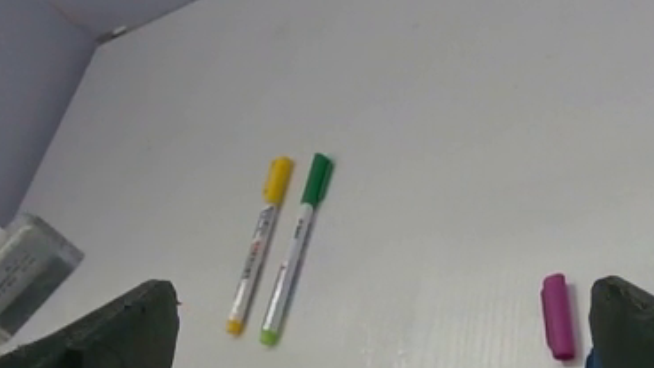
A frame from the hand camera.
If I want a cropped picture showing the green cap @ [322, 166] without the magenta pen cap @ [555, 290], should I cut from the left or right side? right
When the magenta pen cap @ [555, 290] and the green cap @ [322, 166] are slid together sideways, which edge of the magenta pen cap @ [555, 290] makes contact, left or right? left
